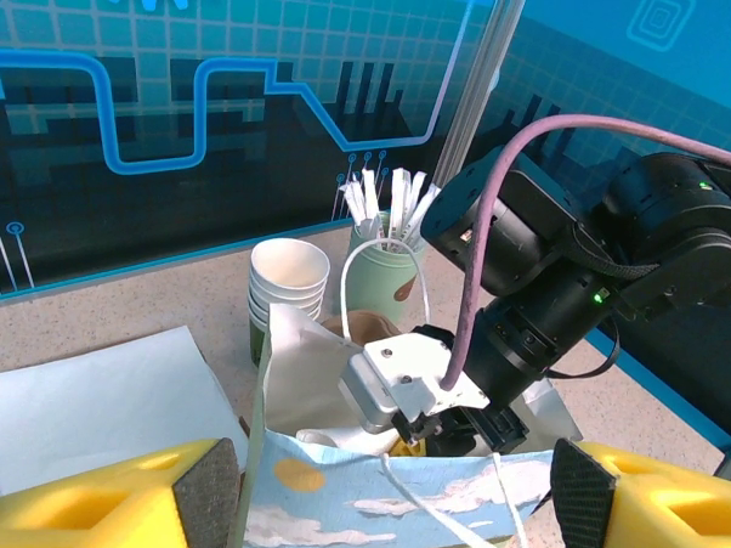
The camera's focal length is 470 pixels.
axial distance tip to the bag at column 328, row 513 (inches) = 4.0
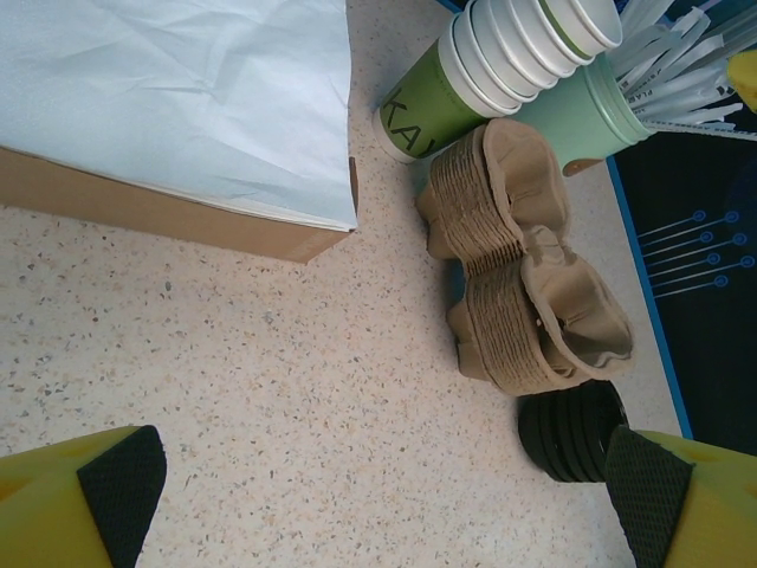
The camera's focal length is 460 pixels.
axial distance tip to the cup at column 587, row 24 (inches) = 10.2
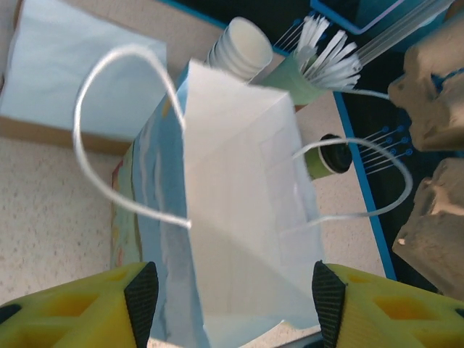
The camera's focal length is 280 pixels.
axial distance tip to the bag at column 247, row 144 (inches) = 9.4
